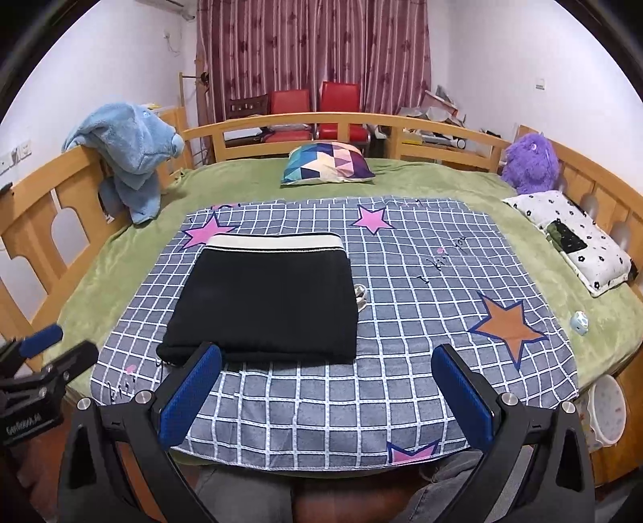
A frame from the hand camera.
Q1. For point (177,143) and point (315,420), which is farther from the camera?
A1. point (177,143)

Q2. farther from camera: point (257,394) or point (340,462)?
A2. point (257,394)

Q3. distance from point (177,143) to point (315,420)? (in cm) A rough figure will do.
A3. 97

Q4. Find the difference in distance from the camera, point (340,95) versus point (218,439). (in cm) A rough figure will do.
A4. 159

Q5. what is distance of point (195,330) to the camera
(in cm) A rough figure will do.
A5. 34

Q6. dist point (218,439) to point (195,330)? (in cm) A rough figure will do.
A6. 17

